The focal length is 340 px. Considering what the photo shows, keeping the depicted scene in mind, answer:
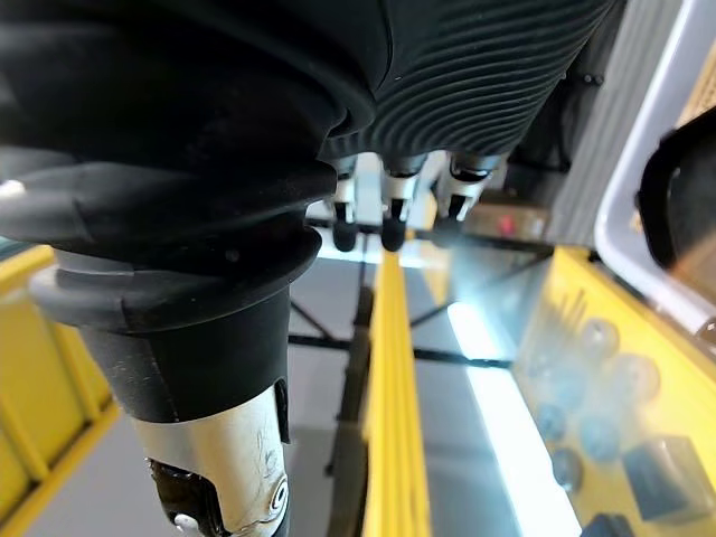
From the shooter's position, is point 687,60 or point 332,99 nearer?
point 332,99

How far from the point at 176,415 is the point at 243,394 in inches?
0.48

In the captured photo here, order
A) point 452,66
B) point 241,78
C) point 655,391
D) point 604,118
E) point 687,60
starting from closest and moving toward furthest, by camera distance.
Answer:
point 241,78 < point 452,66 < point 687,60 < point 655,391 < point 604,118

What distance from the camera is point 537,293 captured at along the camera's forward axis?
102.2 centimetres

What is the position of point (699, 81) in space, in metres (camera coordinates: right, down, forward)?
(0.295, -0.173, 0.279)

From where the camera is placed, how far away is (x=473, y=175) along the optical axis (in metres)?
0.123

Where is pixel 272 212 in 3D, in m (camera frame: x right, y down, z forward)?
(-0.013, -0.012, 0.056)

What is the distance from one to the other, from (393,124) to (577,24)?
0.128 ft

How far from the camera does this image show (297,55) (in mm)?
45

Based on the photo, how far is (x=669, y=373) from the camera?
0.575m

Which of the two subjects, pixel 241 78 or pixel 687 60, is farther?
pixel 687 60

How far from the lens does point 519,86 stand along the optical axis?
7.4 cm

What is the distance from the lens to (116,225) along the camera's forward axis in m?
0.044

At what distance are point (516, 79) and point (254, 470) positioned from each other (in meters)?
0.103

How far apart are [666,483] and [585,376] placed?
0.302 metres

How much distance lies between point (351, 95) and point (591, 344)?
0.885 m

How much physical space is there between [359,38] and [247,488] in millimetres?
90

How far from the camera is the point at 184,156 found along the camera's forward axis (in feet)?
0.150

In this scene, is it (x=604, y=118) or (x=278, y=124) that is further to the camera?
(x=604, y=118)

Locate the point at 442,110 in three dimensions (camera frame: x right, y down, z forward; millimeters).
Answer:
(21, -40, 79)

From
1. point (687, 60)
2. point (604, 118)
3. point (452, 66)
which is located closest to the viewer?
point (452, 66)

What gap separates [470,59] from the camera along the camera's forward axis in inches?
2.55

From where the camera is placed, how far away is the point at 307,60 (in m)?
0.047
